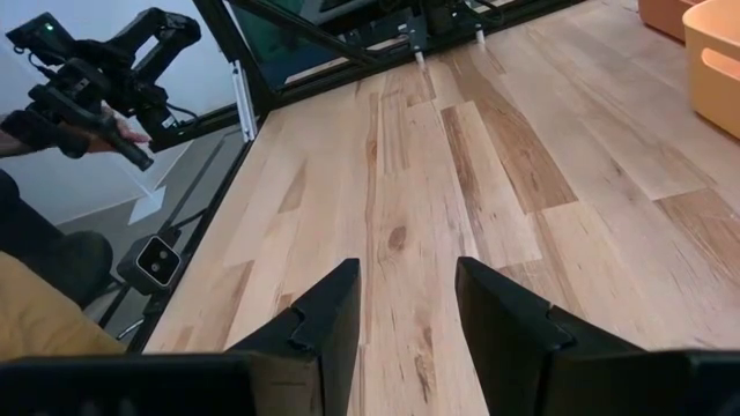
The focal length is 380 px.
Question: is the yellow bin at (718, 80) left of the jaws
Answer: No

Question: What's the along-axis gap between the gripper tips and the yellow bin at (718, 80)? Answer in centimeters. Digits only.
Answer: 19.9

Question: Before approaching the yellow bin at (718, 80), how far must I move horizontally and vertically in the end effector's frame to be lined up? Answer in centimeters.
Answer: 24.5 right; 4.7 up

